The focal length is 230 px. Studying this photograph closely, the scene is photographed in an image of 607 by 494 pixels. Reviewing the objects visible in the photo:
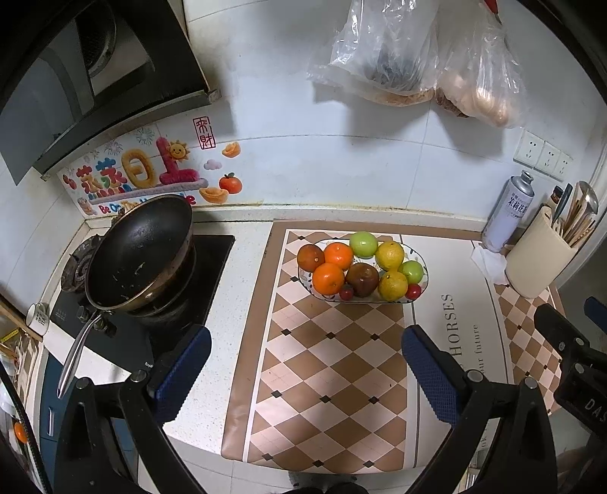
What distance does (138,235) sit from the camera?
49.0 centimetres

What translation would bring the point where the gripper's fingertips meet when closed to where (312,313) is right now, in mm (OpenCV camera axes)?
(13, 73, 318)

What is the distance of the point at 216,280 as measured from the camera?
0.504 m

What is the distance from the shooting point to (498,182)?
0.431m

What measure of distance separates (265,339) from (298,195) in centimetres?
34.6

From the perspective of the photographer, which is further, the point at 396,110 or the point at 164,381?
the point at 396,110

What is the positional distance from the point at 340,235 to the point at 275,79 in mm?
386

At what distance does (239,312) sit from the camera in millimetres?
456

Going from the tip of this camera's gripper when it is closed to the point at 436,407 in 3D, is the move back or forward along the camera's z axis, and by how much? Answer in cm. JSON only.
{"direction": "back", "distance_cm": 6.2}

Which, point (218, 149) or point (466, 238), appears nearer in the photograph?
point (218, 149)

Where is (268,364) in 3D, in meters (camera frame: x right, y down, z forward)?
(-0.068, 0.192, 0.388)

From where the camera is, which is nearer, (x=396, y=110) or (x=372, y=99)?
(x=372, y=99)

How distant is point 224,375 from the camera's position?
37.4cm

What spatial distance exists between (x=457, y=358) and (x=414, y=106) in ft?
1.633

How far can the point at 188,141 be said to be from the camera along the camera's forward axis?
1.463 ft

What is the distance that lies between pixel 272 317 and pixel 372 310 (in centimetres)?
19.9

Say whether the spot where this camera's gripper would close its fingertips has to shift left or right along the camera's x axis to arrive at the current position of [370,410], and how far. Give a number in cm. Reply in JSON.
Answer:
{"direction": "right", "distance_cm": 11.0}

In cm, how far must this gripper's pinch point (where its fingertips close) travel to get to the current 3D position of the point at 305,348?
30.4

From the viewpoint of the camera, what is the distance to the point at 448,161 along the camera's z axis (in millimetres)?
426

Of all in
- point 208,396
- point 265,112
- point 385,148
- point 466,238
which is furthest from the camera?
point 466,238

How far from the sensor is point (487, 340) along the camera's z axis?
36.9 centimetres

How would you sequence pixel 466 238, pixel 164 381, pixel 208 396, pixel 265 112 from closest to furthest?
1. pixel 164 381
2. pixel 208 396
3. pixel 265 112
4. pixel 466 238

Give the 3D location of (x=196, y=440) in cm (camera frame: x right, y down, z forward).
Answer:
(-19.9, 32.9, 29.0)

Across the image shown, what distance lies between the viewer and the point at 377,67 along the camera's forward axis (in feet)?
0.705

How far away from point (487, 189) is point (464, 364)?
17.20 inches

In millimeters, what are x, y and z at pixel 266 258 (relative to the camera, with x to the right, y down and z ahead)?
(-93, 2, 539)

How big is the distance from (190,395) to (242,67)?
0.622 metres
